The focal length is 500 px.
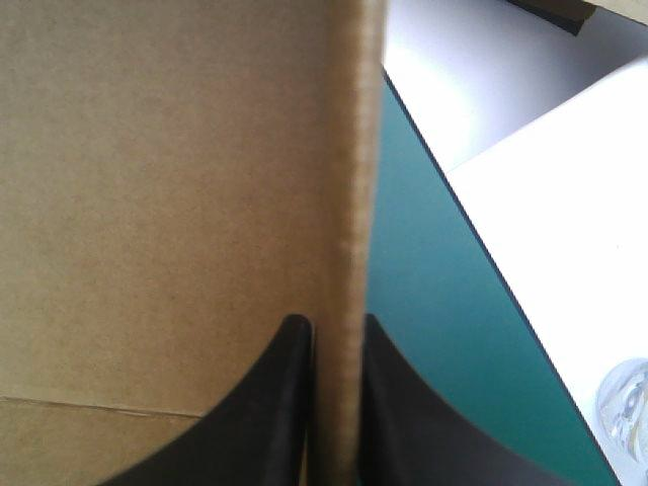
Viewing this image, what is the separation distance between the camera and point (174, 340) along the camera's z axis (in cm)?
17.8

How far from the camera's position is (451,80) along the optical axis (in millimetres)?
293

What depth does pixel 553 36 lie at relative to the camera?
0.30 metres

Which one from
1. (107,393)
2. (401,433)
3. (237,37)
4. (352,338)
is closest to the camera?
(401,433)

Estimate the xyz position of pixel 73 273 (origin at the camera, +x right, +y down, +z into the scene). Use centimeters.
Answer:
(-8.7, 1.9, 17.5)

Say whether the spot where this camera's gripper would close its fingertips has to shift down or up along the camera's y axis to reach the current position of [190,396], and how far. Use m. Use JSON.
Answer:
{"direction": "down", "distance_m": 0.032}

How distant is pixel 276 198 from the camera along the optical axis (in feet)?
0.55

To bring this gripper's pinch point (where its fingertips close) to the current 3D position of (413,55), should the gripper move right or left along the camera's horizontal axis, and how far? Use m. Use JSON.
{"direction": "right", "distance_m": 0.051}

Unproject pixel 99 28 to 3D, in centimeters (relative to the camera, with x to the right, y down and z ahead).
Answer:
(-7.0, -6.0, 15.8)

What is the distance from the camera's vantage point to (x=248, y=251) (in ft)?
0.56

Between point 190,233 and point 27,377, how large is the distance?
0.275ft

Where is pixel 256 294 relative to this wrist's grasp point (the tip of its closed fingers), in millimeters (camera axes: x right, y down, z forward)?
(-24, -6, 51)

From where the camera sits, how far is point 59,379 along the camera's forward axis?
184 mm

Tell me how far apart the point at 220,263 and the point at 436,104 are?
0.18m

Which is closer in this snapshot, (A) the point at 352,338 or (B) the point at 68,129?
(A) the point at 352,338

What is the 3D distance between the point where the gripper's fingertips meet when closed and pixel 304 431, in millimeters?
23

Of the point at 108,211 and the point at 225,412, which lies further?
the point at 108,211

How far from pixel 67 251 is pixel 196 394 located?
68 mm

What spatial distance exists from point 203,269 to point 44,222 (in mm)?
56

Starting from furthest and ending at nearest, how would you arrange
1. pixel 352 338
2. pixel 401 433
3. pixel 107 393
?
pixel 107 393
pixel 352 338
pixel 401 433

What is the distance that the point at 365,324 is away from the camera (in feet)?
0.36

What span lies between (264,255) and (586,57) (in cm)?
24.4

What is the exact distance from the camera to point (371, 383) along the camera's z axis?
0.09m

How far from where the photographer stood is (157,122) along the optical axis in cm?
16.3

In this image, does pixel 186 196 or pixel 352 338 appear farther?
pixel 186 196

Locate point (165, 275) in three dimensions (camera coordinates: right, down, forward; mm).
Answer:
(-54, 20, 173)
